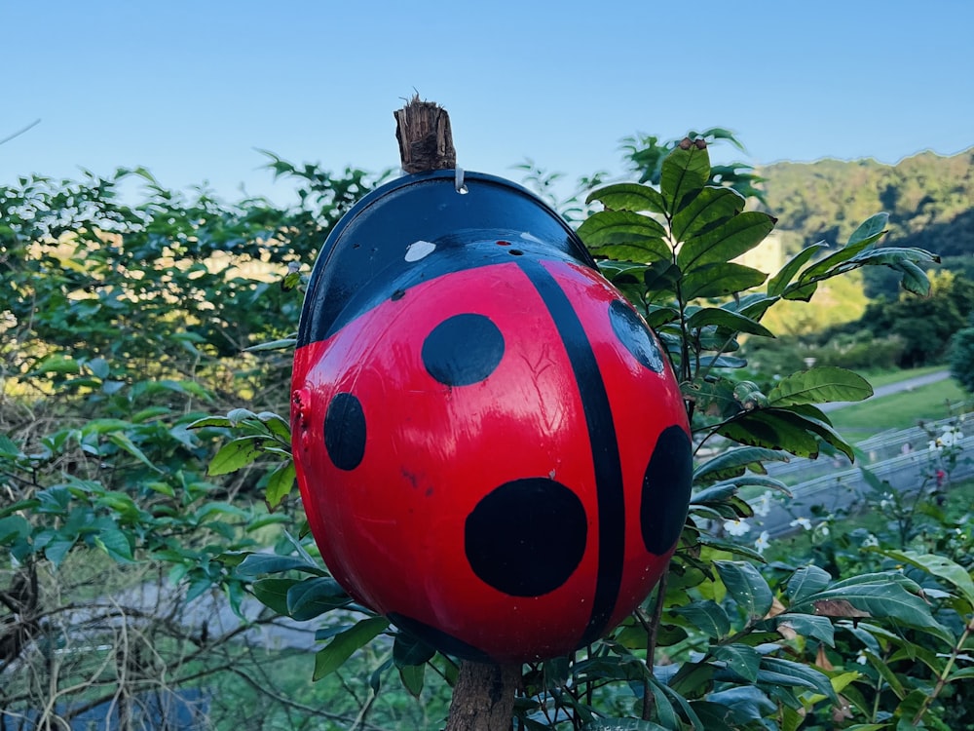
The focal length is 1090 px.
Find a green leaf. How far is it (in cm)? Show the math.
Pixel: (875, 601)
Edge pixels: (793, 601), (949, 633)
Apparent size = sqrt((949 - 793)**2 + (633 - 601)**2) = 159 px
True size ~ 10.4 cm
Distance = focal length * true size / apparent size = 1090 * 10.4 / 159 = 71.3 cm
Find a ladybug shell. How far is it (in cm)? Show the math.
Pixel: (487, 440)
Edge pixels: (393, 190), (569, 650)
Apparent size = sqrt((569 - 393)**2 + (650 - 190)**2) = 493 px
True size ~ 25.2 cm
Distance = focal length * true size / apparent size = 1090 * 25.2 / 493 = 55.7 cm
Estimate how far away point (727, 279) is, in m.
0.69
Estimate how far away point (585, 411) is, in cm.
54.8
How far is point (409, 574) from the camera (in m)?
0.56
